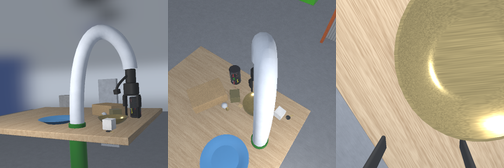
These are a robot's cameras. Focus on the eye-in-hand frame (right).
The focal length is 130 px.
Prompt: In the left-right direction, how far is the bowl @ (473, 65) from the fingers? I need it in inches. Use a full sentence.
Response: Measured left/right from the fingertips, the bowl @ (473, 65) sits 2.2 in right.

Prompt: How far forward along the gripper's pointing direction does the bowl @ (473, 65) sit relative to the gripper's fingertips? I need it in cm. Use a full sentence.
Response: The remaining forward travel before the fingers are even with the bowl @ (473, 65) is 2.1 cm.

